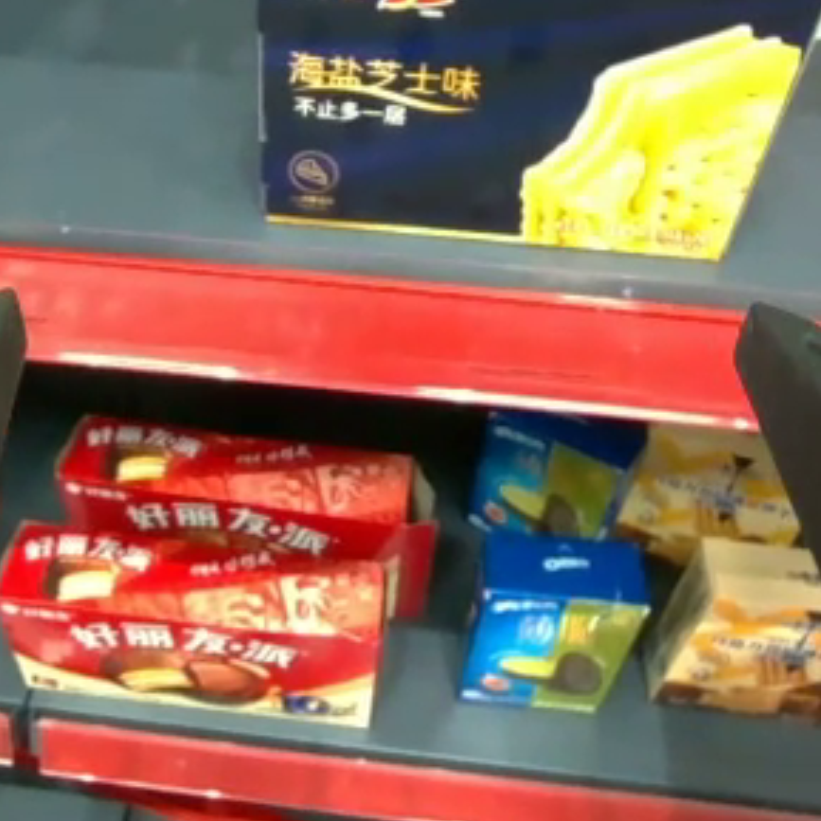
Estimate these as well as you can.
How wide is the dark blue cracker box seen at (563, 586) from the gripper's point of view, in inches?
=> I'd say 3.2 inches.
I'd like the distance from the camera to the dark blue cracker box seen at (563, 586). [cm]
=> Looks like 46.9 centimetres.
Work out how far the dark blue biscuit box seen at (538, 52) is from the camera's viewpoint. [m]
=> Depth: 0.240 metres.
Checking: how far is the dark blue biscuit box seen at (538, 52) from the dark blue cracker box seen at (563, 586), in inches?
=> Somewhere around 12.1 inches.
